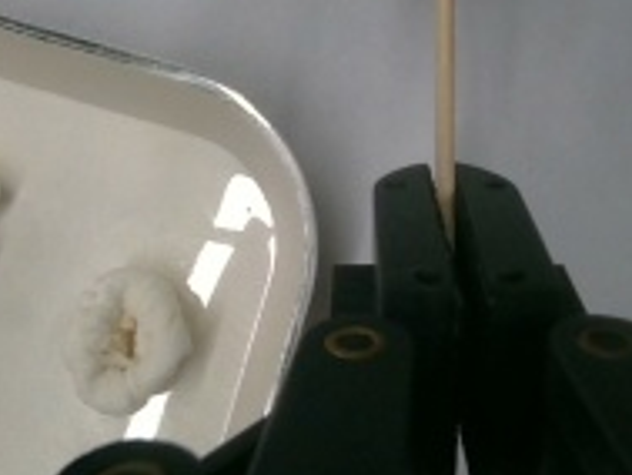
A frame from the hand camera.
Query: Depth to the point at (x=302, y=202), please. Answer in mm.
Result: 118 mm
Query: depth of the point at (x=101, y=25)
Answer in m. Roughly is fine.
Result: 0.14 m
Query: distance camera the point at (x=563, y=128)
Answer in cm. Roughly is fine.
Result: 13 cm
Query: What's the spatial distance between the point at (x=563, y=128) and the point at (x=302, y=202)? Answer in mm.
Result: 53 mm
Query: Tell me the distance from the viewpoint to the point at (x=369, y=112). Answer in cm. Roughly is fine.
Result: 14 cm
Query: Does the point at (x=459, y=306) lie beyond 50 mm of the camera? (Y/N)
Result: Y
